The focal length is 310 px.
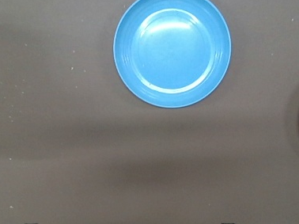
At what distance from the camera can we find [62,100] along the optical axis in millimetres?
562

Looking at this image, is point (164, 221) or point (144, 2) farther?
point (164, 221)

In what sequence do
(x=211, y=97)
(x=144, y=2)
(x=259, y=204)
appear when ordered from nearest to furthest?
(x=144, y=2), (x=211, y=97), (x=259, y=204)

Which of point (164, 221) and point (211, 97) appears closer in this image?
point (211, 97)

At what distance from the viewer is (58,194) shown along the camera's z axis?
1.963ft

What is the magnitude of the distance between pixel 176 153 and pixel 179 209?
0.373 feet

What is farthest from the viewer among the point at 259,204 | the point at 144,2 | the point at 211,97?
the point at 259,204

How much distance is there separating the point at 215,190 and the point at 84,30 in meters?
0.383

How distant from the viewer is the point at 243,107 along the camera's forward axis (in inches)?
21.88

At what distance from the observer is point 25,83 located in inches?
21.97

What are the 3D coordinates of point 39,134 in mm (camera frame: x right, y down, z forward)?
(-206, 42, 576)

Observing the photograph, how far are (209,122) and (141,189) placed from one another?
0.599ft

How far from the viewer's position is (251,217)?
1.955 ft

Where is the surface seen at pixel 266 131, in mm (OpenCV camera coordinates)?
(215, 35, 562)

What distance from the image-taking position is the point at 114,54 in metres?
0.519

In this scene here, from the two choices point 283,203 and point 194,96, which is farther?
point 283,203

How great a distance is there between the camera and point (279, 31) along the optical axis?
529 millimetres

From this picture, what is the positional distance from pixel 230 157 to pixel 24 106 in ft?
1.298

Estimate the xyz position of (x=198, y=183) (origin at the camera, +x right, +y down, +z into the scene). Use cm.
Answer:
(9.3, 13.6, 58.6)

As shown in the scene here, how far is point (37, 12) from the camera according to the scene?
53.4 centimetres

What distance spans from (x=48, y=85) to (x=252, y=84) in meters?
0.368

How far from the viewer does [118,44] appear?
0.522 m

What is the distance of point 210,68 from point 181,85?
0.058m
